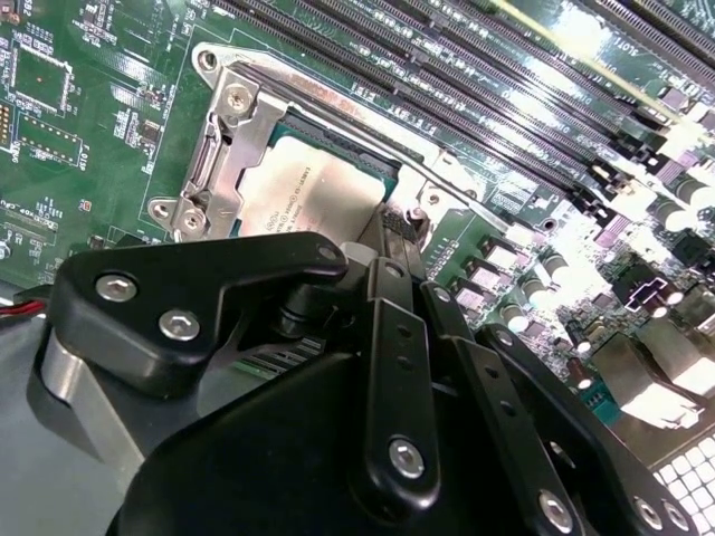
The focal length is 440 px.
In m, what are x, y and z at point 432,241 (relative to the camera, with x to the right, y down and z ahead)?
(0.028, -0.009, 0.162)

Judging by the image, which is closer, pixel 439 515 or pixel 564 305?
pixel 439 515

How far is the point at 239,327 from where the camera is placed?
99 millimetres

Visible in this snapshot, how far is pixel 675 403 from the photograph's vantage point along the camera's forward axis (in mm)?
164

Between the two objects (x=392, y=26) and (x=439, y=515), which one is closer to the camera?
(x=439, y=515)

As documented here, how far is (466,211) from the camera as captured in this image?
0.510 feet

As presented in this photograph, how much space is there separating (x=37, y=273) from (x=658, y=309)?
239 millimetres

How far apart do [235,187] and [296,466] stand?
0.104 m

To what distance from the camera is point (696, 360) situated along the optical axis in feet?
0.511

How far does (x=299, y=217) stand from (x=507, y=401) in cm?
9.1

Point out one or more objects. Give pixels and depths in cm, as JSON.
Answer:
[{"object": "cpu cover", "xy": [232, 132], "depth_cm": 14.0}]

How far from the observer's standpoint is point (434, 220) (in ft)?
0.500

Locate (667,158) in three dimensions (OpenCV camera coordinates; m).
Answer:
(0.089, -0.031, 0.126)

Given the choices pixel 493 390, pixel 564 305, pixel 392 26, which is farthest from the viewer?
pixel 564 305

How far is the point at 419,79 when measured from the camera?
0.430 feet

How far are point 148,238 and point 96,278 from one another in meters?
0.100

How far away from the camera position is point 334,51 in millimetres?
128

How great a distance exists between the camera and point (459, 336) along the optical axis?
10.4 centimetres
